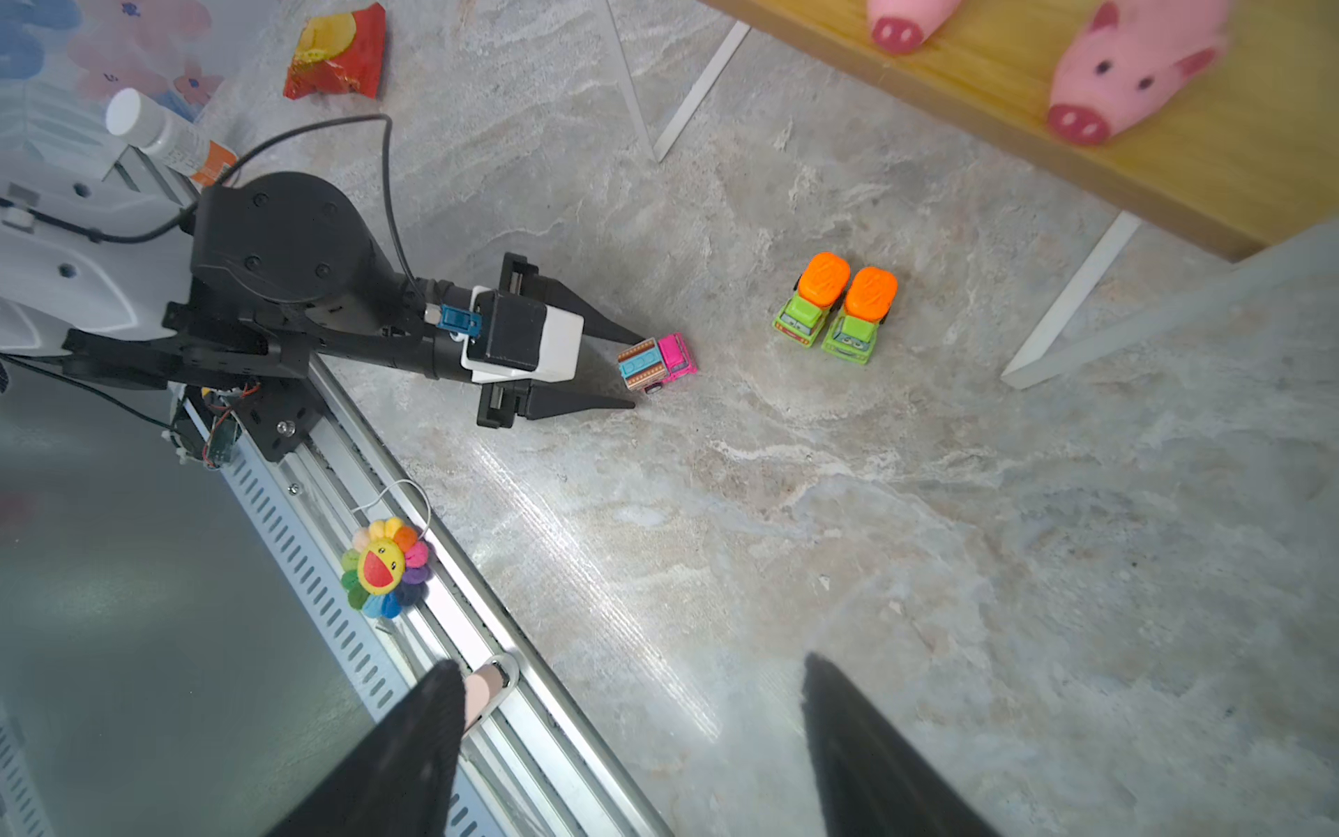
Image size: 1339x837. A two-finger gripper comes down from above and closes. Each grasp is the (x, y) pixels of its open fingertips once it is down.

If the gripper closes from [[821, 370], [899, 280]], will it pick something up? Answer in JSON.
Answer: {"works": true}

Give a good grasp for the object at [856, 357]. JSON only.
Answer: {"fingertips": [[812, 363], [852, 264]]}

